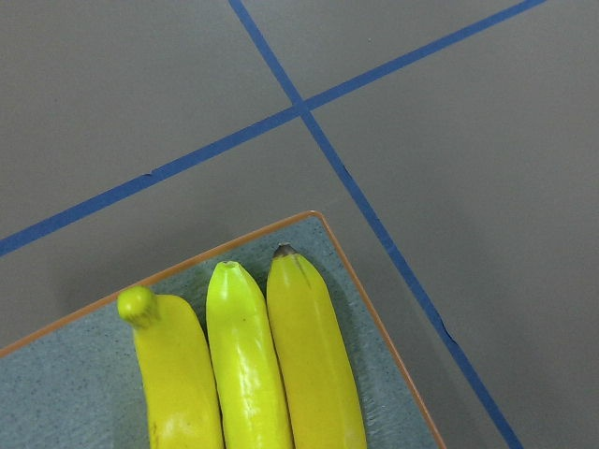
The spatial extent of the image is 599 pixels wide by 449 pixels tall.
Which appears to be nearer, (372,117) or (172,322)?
(172,322)

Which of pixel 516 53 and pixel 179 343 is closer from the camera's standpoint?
pixel 179 343

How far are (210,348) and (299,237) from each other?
85 millimetres

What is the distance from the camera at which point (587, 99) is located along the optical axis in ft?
1.48

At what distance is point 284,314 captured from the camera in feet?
0.78

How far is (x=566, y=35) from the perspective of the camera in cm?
46.7

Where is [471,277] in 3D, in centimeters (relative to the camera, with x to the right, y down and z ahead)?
(14.5, 4.3, 36.8)

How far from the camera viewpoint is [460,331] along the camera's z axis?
353 mm

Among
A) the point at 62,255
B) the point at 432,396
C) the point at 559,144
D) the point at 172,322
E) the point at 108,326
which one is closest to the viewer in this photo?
the point at 172,322

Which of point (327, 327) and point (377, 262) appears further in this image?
point (377, 262)

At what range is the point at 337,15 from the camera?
0.40 m

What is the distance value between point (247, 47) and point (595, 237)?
0.37 metres

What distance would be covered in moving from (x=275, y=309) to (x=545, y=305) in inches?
10.53

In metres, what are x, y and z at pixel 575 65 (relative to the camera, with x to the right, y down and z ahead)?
(0.293, -0.172, 0.460)

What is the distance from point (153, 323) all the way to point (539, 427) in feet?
1.06

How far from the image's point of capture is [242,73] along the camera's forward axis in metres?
0.36

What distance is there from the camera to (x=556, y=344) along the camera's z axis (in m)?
0.37

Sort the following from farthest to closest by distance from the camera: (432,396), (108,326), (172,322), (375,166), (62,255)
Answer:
(375,166) > (432,396) > (62,255) > (108,326) > (172,322)

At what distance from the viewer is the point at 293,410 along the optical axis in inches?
9.03

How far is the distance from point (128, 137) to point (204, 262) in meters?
0.13

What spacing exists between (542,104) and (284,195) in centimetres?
28.8

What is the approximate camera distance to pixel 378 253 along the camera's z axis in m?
0.35

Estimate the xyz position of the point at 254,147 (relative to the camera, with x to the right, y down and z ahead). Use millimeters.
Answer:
(-36, -63, 346)
